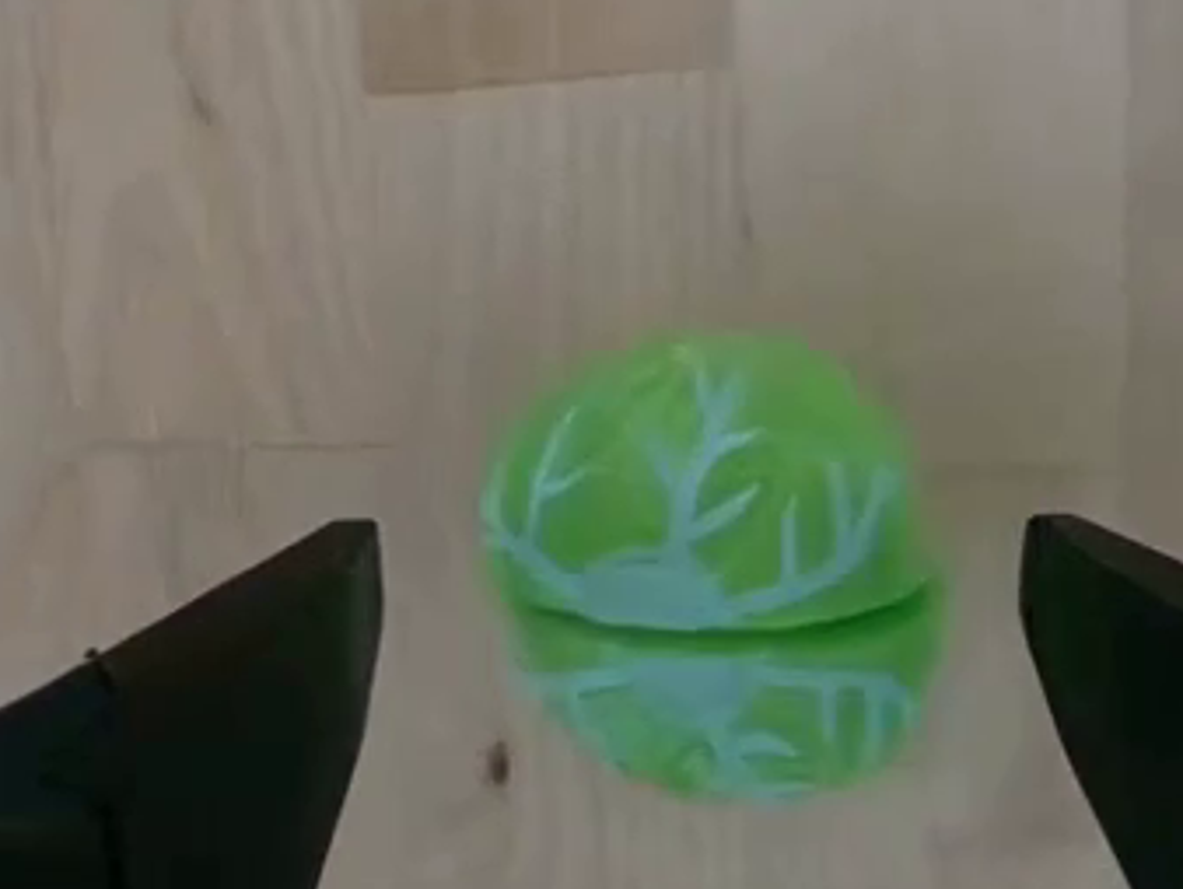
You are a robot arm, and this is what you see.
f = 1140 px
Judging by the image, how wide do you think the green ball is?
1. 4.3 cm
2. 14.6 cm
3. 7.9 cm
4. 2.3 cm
1
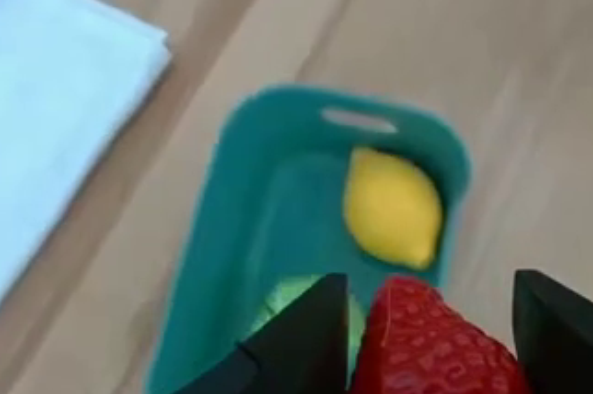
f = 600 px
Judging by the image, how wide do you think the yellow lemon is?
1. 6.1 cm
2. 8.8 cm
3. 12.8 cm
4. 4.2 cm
4
